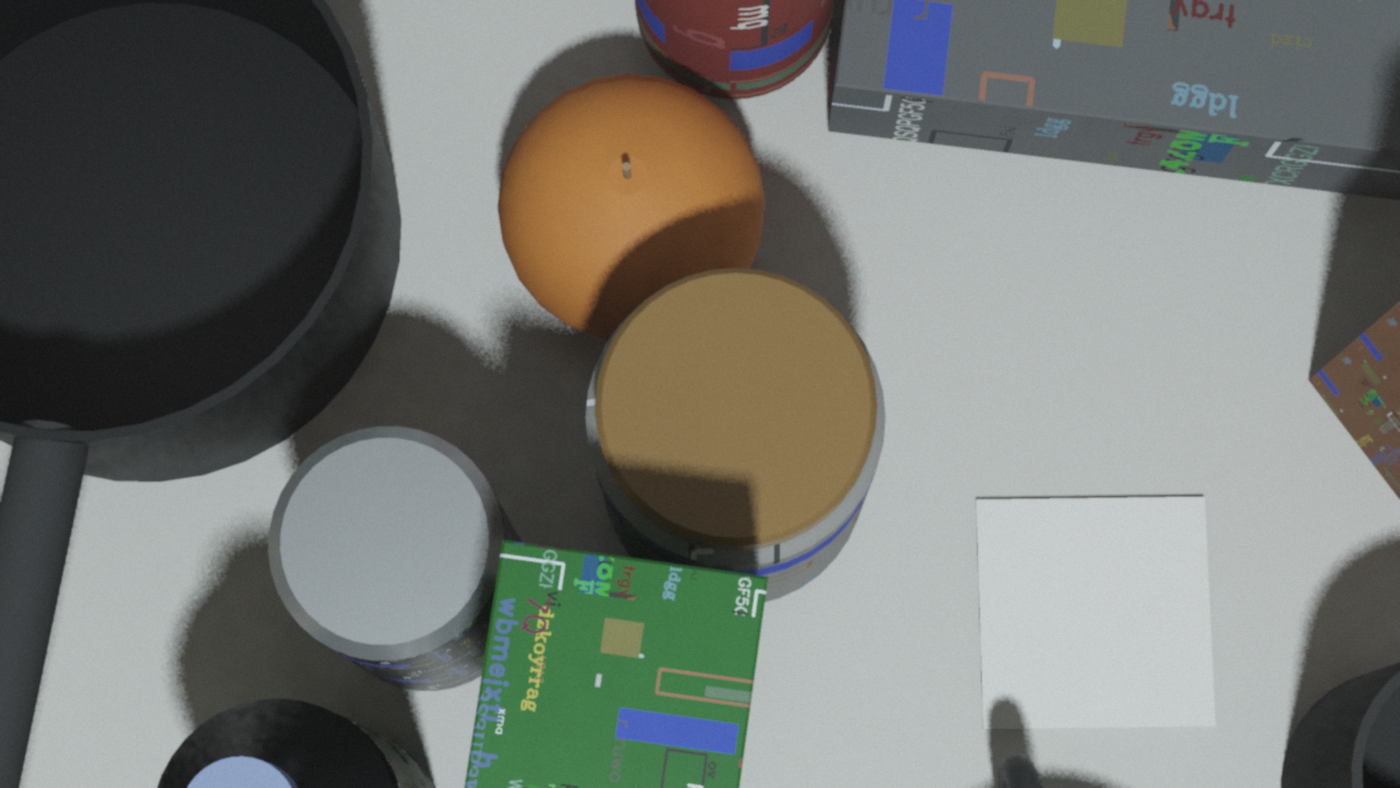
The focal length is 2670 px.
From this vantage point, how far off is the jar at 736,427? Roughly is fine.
About 73 centimetres.
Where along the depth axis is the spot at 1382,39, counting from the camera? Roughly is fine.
Roughly 84 centimetres from the viewpoint.
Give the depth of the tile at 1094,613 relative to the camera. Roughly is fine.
Approximately 85 centimetres.
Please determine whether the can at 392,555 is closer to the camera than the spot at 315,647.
yes
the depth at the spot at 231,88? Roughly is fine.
Roughly 89 centimetres from the viewpoint.
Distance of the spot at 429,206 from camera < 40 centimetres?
no
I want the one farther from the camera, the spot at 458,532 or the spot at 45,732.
The spot at 45,732, I'd say.
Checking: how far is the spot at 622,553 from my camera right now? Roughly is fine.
Its depth is about 86 centimetres.
